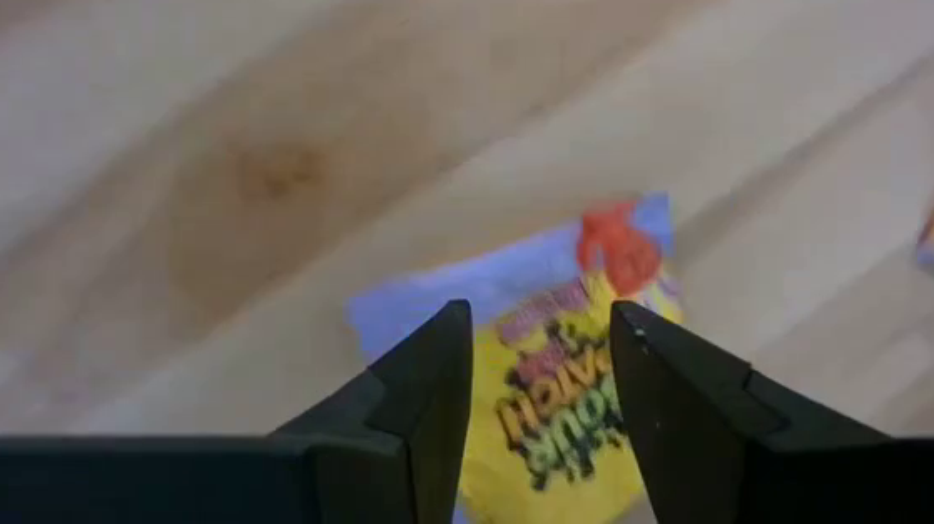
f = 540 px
Depth-wise, along the approach, the yellow packet seen at (550,382) lies in front of the fingers by 1.6 cm.
Pointing the fingers straight at the yellow packet seen at (550,382) calls for a shift of 0.4 cm right and 2.6 cm down.
